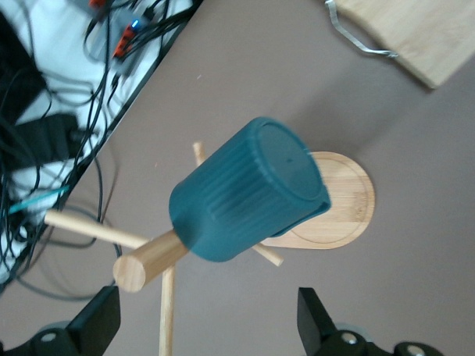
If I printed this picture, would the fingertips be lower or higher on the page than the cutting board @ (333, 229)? lower
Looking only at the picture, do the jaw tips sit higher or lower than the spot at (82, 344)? higher
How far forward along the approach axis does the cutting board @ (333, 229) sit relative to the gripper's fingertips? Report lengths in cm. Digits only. 25.7
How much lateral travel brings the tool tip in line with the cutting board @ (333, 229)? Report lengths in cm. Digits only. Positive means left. -15.7
